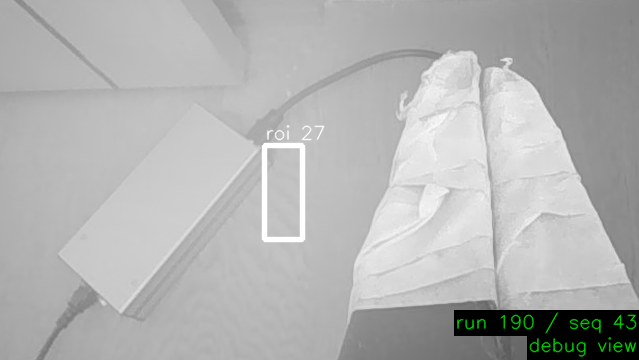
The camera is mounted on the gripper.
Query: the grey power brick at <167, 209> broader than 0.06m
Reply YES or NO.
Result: YES
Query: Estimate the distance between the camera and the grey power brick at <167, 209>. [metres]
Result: 0.690m
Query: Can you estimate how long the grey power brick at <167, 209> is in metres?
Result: 0.207m
